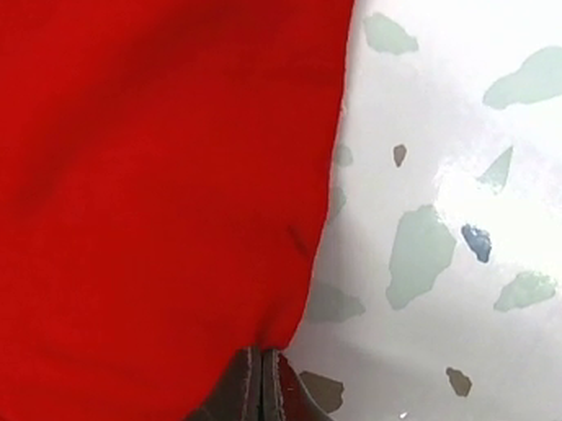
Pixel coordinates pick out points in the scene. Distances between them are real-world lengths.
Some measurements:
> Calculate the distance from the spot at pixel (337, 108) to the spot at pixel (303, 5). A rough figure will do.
About 1 in
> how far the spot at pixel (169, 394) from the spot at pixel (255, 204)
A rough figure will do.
About 2 in
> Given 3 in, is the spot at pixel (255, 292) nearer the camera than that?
No
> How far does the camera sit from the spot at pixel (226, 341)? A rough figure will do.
About 7 in
